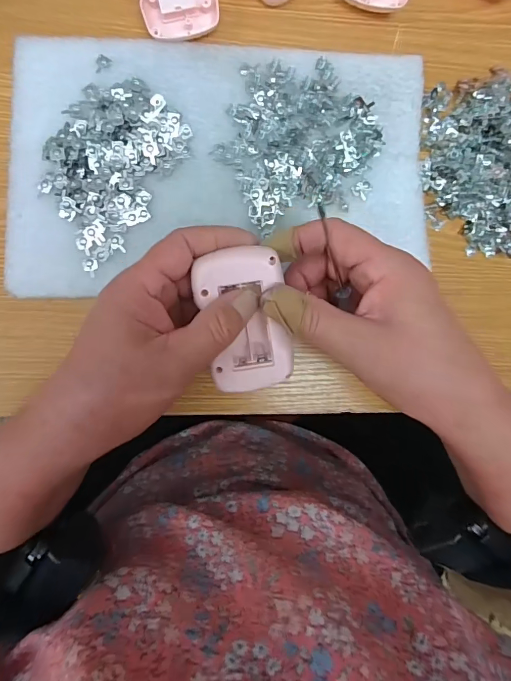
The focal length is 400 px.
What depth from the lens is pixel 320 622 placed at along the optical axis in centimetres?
23.8

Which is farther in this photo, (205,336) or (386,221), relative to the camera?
(386,221)

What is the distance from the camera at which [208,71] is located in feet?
0.880

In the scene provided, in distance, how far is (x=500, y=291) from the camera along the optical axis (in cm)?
32.9

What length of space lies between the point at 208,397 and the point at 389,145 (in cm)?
23.8

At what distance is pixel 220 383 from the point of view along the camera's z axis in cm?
24.4

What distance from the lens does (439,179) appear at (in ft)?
0.987

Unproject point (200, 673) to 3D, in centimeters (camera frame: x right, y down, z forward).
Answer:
(-2.7, 15.8, 22.7)

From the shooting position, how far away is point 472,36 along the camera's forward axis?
0.988 feet

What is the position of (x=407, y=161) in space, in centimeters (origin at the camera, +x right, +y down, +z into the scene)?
(12.0, -14.4, 29.7)

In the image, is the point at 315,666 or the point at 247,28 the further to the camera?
the point at 247,28

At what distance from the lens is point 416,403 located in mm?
212

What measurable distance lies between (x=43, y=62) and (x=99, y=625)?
351mm

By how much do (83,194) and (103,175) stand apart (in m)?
0.019

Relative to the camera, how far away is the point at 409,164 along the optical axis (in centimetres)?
29.8

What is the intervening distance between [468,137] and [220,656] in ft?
1.237

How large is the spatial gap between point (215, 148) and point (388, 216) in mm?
143

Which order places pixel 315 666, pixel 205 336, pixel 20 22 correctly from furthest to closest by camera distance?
pixel 20 22
pixel 315 666
pixel 205 336

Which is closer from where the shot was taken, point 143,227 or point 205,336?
point 205,336

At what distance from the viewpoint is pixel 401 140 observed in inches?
11.55

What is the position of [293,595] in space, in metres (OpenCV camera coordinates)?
(0.021, 0.137, 0.251)

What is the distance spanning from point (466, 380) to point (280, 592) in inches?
6.26

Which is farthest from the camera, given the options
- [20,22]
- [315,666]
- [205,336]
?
[20,22]
